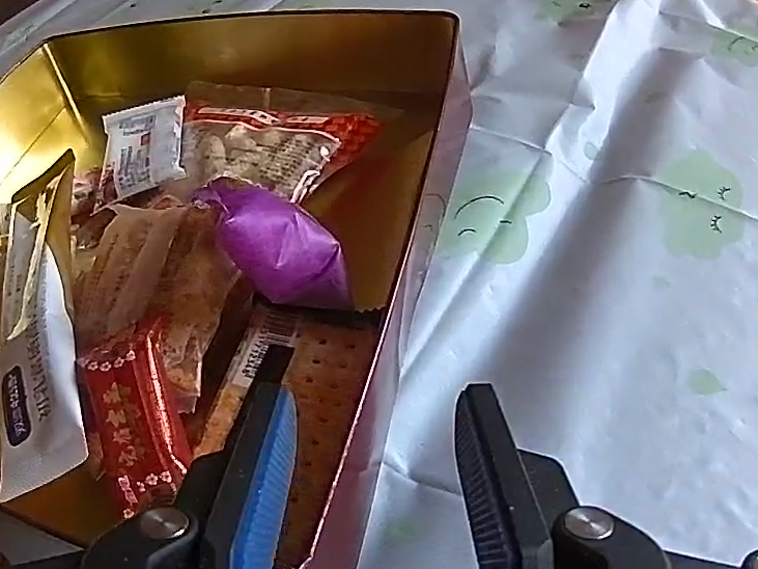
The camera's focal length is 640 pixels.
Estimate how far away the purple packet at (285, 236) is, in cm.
20.6
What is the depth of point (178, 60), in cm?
36.2
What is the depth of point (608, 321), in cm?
22.8
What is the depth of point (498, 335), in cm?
23.6
